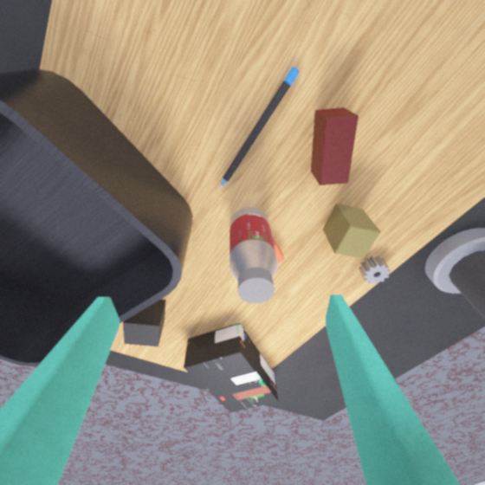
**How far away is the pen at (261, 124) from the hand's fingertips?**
About 193 mm

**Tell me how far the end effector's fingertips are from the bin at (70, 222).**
About 270 mm

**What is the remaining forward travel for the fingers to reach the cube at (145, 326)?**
About 153 mm

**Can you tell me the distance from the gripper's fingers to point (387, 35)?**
About 248 mm

